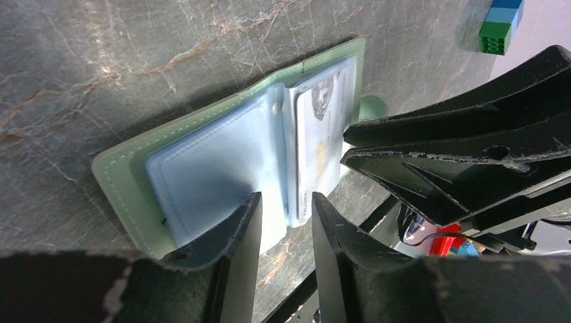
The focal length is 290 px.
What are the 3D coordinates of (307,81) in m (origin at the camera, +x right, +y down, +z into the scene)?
(0.008, -0.041, 0.146)

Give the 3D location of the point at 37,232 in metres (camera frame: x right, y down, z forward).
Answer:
(-0.078, 0.021, 0.089)

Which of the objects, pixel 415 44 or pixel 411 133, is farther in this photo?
pixel 415 44

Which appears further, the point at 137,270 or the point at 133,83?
the point at 133,83

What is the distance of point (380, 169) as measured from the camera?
0.181m

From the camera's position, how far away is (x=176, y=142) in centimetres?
10.4

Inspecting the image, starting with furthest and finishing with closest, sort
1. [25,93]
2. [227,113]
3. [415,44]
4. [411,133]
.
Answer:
[415,44] → [411,133] → [227,113] → [25,93]

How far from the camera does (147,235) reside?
111 millimetres

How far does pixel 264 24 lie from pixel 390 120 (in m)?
0.098

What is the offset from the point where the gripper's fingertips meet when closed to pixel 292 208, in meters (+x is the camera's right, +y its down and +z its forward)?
(0.003, 0.010, 0.028)

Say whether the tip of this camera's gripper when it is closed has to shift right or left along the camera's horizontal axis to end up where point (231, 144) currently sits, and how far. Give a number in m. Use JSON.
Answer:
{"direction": "left", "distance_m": 0.022}

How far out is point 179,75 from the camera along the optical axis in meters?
0.104

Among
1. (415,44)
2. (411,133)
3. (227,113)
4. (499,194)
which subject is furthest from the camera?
(415,44)

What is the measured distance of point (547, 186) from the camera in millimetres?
147

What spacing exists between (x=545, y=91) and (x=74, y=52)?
0.204 metres

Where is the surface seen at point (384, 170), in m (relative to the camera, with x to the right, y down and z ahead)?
(0.059, 0.005, 0.181)

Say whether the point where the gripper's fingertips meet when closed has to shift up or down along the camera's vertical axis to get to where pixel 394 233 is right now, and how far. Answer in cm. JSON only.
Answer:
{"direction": "down", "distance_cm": 9.0}

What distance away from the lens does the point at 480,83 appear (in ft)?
1.730

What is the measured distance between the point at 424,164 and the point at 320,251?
10.2cm

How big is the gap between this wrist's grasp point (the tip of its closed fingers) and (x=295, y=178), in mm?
20

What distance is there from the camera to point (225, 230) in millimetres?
93

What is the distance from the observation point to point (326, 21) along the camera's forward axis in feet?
0.500

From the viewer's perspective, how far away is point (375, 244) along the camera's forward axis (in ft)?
0.270

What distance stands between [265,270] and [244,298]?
119mm

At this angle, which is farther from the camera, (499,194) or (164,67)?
(499,194)

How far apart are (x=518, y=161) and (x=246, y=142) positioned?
0.425 feet

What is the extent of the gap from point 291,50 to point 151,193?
0.091m
